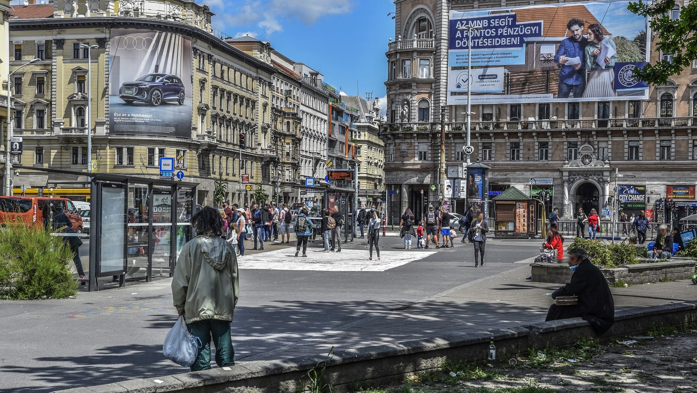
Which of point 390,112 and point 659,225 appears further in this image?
point 390,112

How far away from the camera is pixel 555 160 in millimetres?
67188

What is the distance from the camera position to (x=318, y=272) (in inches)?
792

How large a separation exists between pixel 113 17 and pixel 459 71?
97.9ft

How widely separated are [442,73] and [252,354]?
6306 centimetres

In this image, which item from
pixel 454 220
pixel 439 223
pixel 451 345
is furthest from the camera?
pixel 454 220

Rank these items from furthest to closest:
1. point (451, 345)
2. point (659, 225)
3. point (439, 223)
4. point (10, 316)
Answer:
point (439, 223), point (659, 225), point (10, 316), point (451, 345)

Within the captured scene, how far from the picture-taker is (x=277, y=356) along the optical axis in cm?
844

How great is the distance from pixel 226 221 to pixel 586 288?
16571mm

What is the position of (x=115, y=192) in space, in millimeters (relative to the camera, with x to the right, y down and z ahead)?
(-4711, -87, 15930)

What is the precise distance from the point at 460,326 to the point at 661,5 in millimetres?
9600

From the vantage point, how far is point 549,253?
723 inches

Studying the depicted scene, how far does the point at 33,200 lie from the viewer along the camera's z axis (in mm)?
28078

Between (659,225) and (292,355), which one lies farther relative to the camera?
(659,225)

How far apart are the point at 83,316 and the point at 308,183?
33.7 m

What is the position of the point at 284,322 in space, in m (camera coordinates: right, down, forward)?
(-0.91, 1.78, 11.09)

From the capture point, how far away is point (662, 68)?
53.5 feet

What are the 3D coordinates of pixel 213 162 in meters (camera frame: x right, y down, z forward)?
(-13.10, -3.29, 76.56)

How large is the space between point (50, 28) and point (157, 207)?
2290 inches

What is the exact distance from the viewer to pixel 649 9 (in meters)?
16.8

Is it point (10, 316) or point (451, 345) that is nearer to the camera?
point (451, 345)

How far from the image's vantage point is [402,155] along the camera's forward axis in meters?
72.0

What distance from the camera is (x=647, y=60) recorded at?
6281 cm
